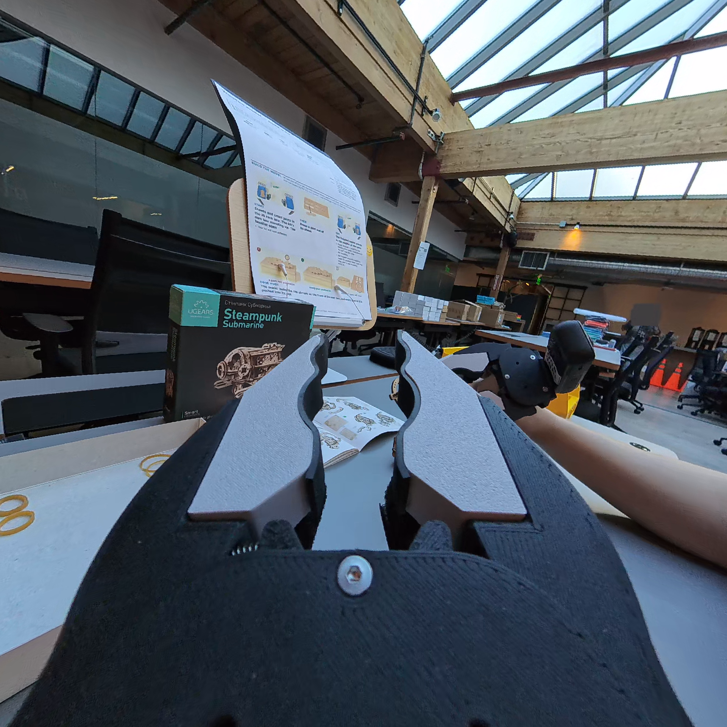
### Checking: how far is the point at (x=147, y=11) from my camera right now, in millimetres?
2824mm

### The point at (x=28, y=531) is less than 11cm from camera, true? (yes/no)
no

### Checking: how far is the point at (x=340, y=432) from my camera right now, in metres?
0.440m

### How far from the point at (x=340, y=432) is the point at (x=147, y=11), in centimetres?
456.4cm

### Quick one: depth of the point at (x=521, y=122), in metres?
3.898m

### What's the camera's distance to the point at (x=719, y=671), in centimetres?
21.9cm

